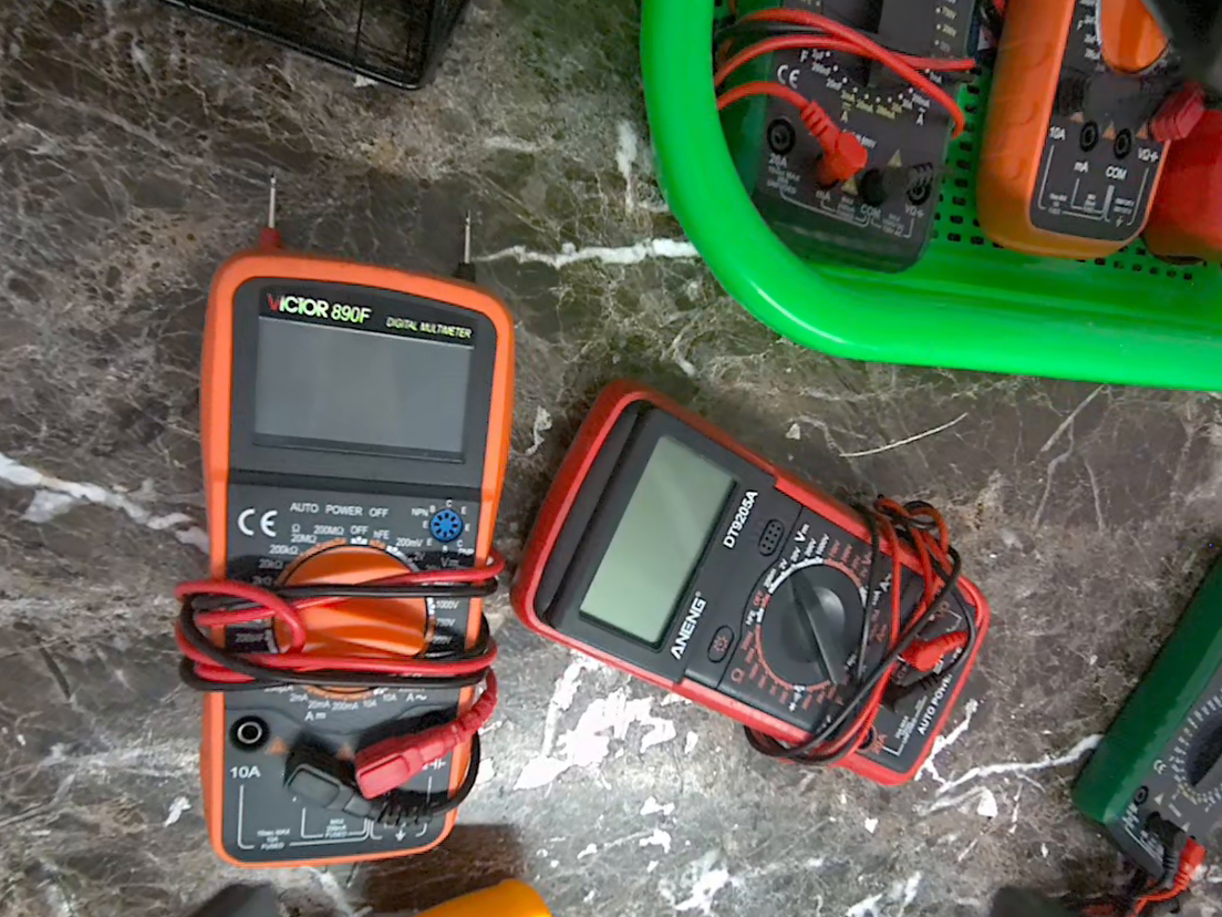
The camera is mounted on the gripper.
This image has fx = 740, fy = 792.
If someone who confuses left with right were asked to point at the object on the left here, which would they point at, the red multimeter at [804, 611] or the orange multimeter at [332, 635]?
the red multimeter

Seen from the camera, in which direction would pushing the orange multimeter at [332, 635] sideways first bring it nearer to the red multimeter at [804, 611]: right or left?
right

